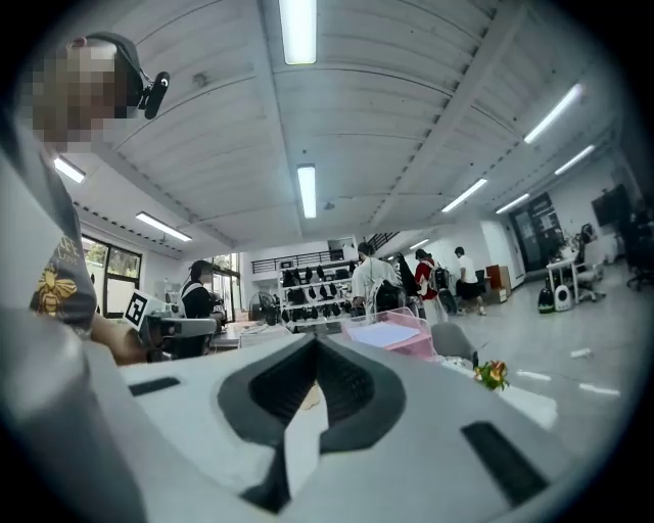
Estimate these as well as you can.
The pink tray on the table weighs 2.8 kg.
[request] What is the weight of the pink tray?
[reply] The pink tray weighs 2.8 kg.
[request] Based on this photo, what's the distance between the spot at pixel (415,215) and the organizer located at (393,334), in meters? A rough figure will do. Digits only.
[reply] 4.5
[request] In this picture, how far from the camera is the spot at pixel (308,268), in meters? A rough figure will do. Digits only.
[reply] 3.4
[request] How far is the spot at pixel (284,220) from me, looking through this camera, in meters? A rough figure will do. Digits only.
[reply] 3.3
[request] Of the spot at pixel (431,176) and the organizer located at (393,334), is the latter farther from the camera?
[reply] No
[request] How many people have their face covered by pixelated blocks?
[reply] One person
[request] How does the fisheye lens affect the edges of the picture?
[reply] The corners are black and the scene near the edges looks curved and stretched.
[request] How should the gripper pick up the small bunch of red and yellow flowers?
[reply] Grip it gently from the side with light force so the petals and leaves aren't crushed.
